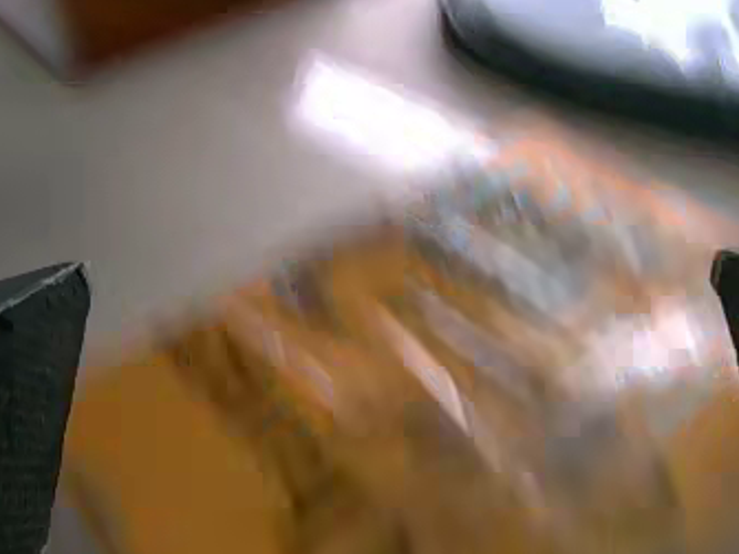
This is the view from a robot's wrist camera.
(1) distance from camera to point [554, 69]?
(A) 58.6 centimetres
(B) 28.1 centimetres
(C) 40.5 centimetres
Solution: C
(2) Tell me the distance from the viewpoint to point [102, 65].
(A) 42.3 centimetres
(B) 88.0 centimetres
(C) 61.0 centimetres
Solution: A
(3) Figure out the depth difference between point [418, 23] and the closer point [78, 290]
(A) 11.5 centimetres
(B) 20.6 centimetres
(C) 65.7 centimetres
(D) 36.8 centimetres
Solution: D
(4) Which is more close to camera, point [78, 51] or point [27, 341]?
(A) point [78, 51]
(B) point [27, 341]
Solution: B
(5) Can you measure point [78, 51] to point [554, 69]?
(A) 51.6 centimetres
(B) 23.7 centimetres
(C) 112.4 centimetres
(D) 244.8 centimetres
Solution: B
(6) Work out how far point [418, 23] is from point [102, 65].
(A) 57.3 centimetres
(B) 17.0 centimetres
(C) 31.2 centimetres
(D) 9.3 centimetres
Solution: B
